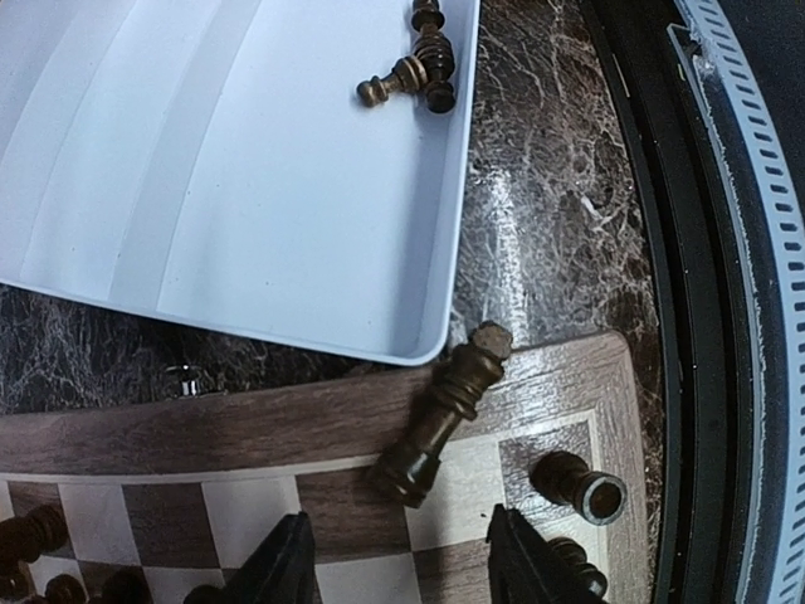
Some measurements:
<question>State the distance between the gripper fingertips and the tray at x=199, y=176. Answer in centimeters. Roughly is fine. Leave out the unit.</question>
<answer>14</answer>
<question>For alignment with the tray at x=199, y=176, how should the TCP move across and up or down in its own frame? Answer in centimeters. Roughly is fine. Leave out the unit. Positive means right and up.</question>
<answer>(-8, 7)</answer>
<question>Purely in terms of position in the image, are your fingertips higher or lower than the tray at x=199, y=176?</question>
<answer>lower</answer>
